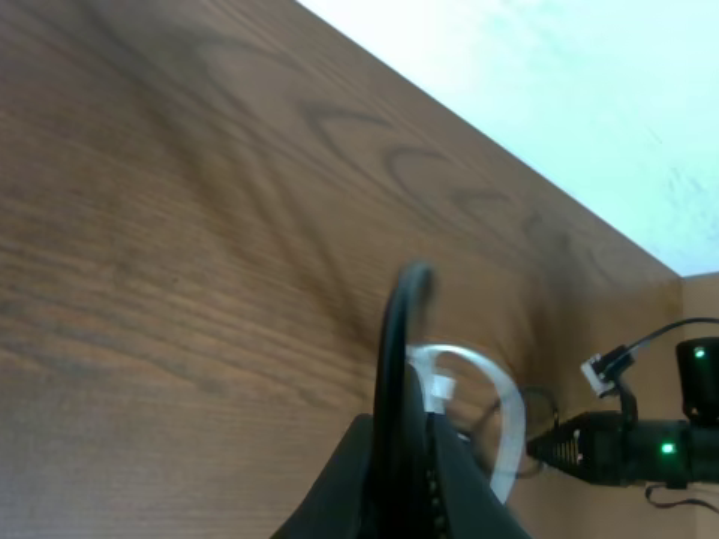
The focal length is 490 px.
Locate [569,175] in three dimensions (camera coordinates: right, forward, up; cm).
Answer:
(29.9, 66.8, 13.3)

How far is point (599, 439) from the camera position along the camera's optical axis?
439 mm

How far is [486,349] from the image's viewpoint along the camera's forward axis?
0.540 m

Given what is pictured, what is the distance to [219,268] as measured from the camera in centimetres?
36.9

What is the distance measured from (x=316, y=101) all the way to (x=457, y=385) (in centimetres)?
31.4

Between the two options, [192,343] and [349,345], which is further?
[349,345]

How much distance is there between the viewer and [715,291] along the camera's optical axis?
90.2 centimetres

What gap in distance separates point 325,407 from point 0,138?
283 mm

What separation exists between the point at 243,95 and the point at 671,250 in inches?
31.93

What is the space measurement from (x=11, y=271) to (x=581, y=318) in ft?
2.147

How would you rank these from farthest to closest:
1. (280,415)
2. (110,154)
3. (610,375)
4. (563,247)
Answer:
(563,247), (610,375), (280,415), (110,154)

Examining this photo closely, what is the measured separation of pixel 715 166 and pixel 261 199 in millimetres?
587

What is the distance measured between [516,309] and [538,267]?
83mm

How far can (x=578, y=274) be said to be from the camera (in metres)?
0.699

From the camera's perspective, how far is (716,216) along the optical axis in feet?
2.332

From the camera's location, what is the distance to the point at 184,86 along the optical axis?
1.230 feet

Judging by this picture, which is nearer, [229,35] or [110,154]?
[110,154]

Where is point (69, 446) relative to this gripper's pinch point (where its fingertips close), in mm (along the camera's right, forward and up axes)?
(-176, 202, -70)

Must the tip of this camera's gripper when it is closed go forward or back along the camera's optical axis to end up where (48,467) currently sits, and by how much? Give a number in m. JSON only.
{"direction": "forward", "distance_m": 0.195}

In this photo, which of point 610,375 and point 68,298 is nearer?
point 68,298

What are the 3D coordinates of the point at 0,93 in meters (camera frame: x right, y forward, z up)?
(-0.212, 0.305, 0.104)

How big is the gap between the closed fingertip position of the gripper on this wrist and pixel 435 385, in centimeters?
40.4

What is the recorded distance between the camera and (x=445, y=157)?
0.549 m

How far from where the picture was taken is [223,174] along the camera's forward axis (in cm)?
38.3

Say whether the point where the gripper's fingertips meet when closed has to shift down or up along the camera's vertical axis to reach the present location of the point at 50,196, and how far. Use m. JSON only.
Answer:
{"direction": "up", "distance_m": 0.078}

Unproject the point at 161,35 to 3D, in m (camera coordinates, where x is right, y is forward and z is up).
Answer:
(-0.145, 0.370, 0.173)

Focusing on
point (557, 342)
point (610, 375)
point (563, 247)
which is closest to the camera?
point (610, 375)
